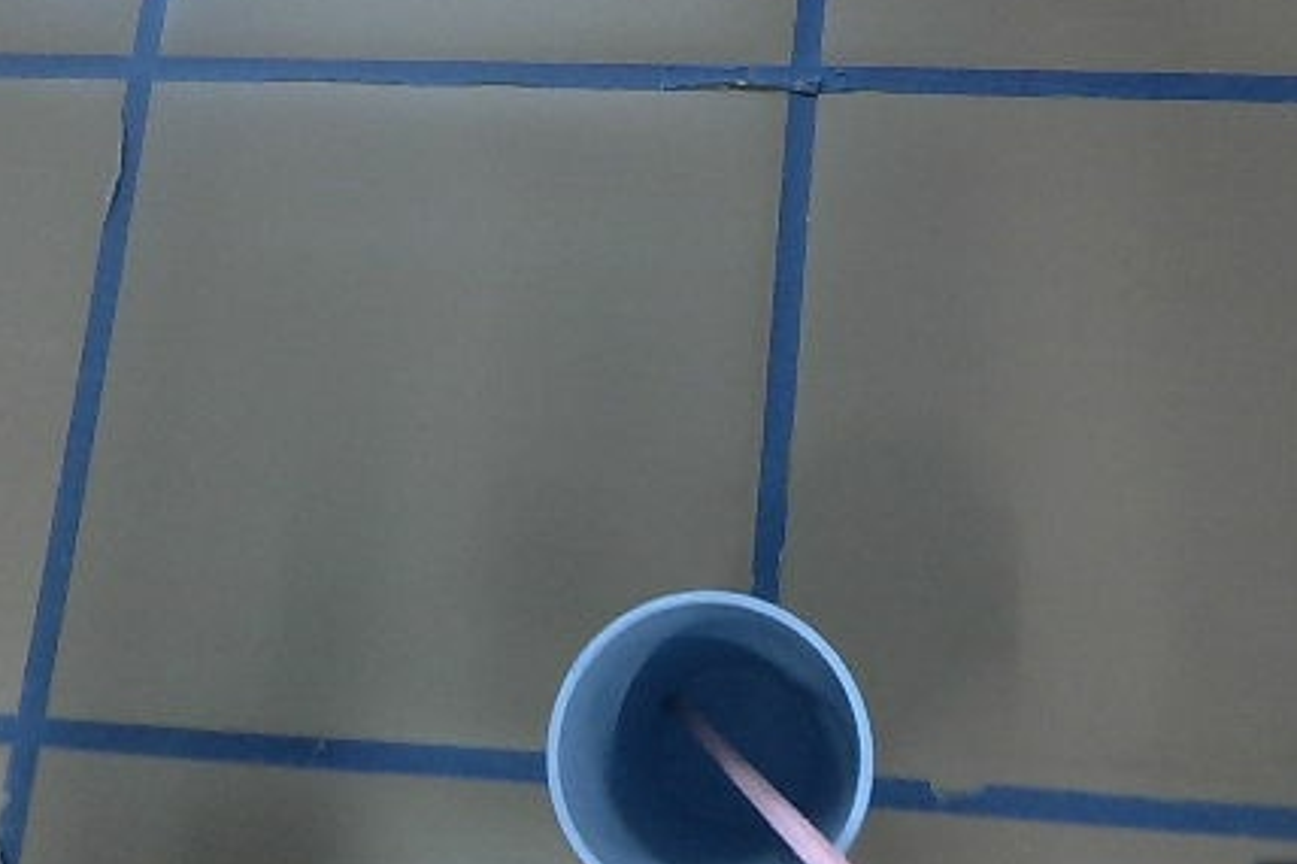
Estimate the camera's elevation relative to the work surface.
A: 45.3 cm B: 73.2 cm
A
